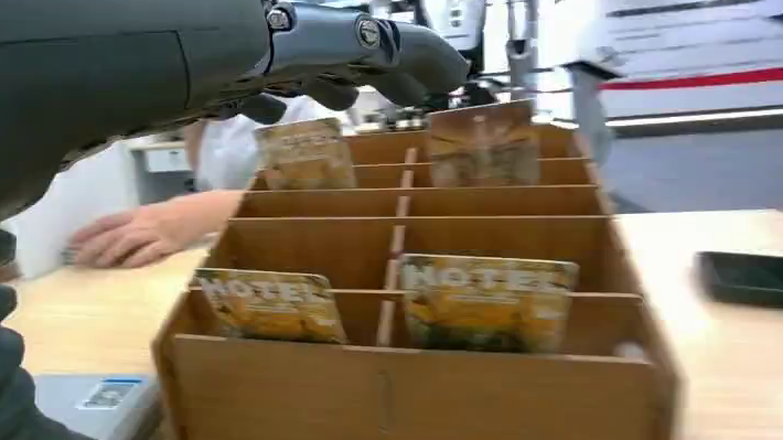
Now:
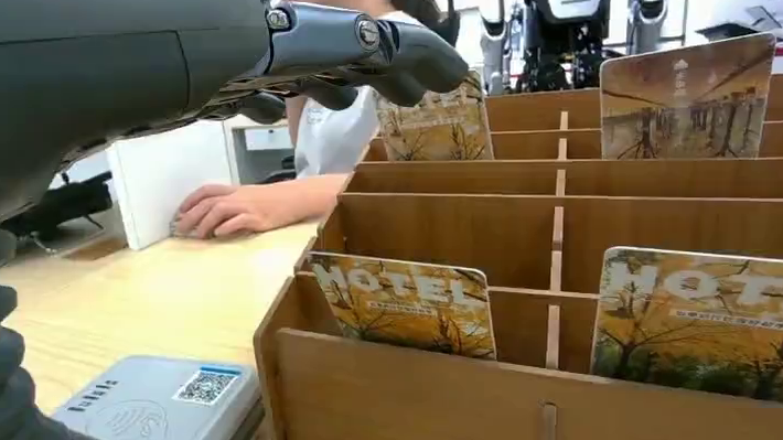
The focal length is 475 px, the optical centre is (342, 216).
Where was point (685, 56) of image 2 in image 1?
[481, 113]
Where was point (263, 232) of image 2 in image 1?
[163, 256]
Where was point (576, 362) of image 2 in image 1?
[406, 342]
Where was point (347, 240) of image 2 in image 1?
[237, 259]
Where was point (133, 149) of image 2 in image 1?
hidden
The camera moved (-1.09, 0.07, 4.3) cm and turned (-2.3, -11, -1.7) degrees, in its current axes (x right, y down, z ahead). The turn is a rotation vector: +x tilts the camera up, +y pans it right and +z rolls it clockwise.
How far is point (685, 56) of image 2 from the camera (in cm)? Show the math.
In image 1: (481, 113)
Lens distortion: small
Without the rotation = (481, 113) rotated by (2.3, 11, 1.7) degrees = (593, 90)
Shift in x = 593 - 685 = -92 px
Pixels from centre = 593 - 342 = 251 px
Depth = (focal length * move right - pixels from centre * move ahead) / shift = (475 * (-1.09) - 251 * 4.3) / (-92) = (-517.75 - 1079.3) / (-92) = -1597.05 / (-92) = 17.4 cm
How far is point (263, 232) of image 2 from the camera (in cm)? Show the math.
In image 1: (163, 256)
Lens distortion: small
Without the rotation = (163, 256) rotated by (2.3, 11, 1.7) degrees = (261, 232)
Shift in x = 261 - 263 = -2 px, too small to triangulate
Depth by eye ~ 48.3 cm
